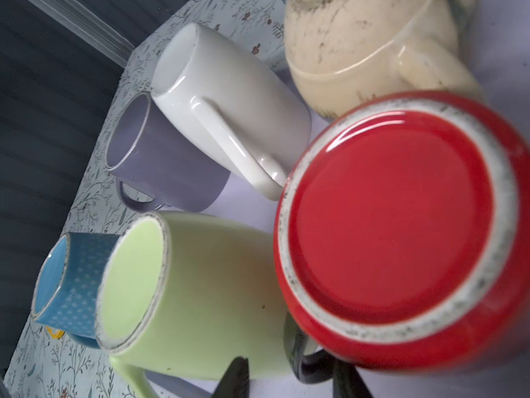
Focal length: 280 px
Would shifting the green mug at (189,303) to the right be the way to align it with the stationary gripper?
Yes.
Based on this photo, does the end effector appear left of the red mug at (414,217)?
Yes.
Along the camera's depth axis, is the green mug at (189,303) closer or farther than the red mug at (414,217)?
Farther.
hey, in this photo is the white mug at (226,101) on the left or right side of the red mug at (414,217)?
Left.
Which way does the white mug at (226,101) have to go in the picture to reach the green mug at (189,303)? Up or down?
Down.
